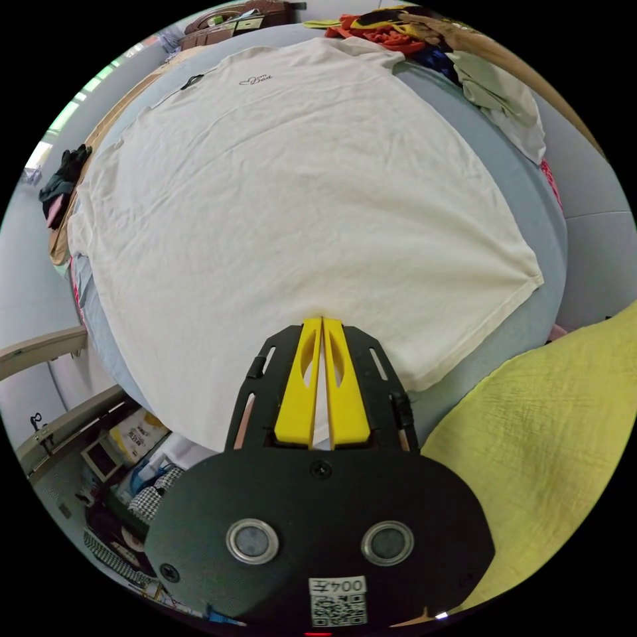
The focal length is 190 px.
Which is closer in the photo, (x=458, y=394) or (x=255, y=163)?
(x=255, y=163)

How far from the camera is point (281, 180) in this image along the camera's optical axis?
0.754 ft

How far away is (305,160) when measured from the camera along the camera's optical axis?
22.4cm

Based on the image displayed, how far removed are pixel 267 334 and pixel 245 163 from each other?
282 mm

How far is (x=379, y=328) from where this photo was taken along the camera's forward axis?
10.24 inches

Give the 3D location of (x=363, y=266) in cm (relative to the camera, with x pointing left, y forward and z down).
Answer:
(-5.8, 25.0, -8.2)

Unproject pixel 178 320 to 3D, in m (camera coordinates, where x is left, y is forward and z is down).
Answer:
(0.239, 0.260, -0.007)

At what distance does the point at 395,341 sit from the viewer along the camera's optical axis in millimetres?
260

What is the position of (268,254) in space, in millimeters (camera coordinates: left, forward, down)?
(76, 248, -99)

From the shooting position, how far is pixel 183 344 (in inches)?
10.42

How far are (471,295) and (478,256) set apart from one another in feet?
0.237

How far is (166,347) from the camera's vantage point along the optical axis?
0.871ft

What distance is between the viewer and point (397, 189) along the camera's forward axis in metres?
0.231

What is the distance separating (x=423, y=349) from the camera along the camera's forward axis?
0.259 m

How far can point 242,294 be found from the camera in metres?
0.255

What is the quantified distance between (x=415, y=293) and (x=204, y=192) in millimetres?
377

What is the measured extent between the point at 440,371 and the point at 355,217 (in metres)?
0.275

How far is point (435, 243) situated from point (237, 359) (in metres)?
0.355

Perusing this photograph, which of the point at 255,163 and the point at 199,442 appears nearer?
the point at 255,163

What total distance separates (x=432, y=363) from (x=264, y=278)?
28.4 cm
